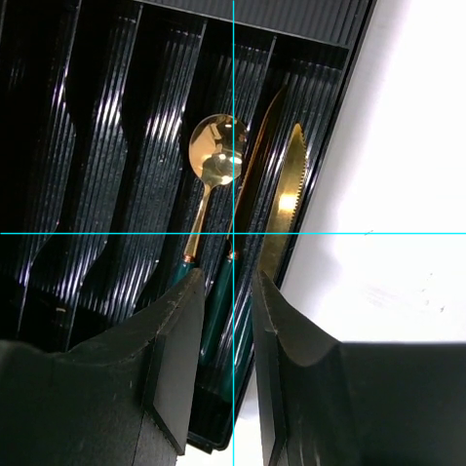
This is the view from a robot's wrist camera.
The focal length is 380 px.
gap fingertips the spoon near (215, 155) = 106mm
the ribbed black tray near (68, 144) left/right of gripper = Left
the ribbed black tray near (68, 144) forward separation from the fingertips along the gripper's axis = 146mm
